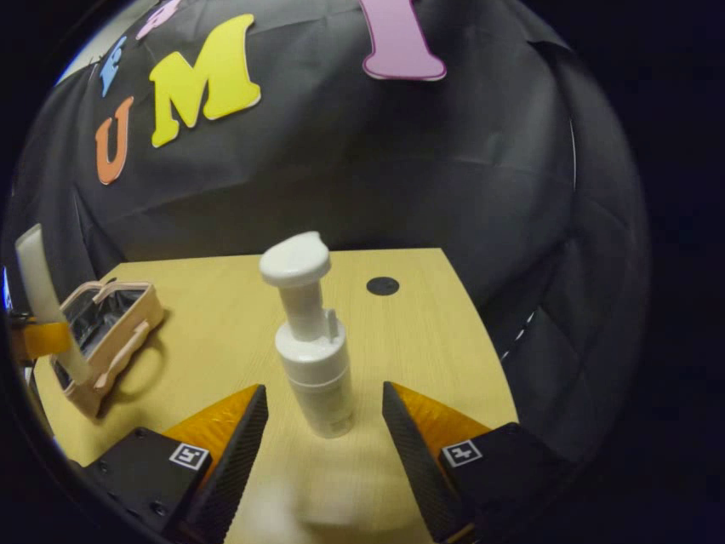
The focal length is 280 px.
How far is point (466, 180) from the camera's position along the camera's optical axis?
56.9 centimetres

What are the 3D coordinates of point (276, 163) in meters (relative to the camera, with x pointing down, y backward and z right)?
(-0.276, -0.552, -0.179)

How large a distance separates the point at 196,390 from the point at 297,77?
66.6 centimetres

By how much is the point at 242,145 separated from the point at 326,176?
0.690 feet

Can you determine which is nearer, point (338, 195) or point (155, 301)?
point (155, 301)

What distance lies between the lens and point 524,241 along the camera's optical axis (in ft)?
2.103

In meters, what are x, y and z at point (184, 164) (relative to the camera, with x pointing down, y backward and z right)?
(-0.313, -0.539, -0.421)

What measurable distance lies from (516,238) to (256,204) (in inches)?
25.40

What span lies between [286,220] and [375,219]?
0.681 ft

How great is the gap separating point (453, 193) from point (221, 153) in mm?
533

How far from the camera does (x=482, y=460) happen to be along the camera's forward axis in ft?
0.211

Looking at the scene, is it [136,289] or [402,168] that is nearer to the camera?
[136,289]

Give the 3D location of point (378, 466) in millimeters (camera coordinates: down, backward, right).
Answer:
(202, -200, 24)

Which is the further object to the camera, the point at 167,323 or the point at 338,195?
the point at 338,195

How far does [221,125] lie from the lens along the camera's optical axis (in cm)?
49.6

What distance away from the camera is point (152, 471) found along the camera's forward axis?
0.044m

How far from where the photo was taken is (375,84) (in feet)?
1.488

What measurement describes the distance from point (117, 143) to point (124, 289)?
1.708 ft

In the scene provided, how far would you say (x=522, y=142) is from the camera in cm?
50.2

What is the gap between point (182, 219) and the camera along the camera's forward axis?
61.9 centimetres

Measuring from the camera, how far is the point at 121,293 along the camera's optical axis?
37.9 centimetres
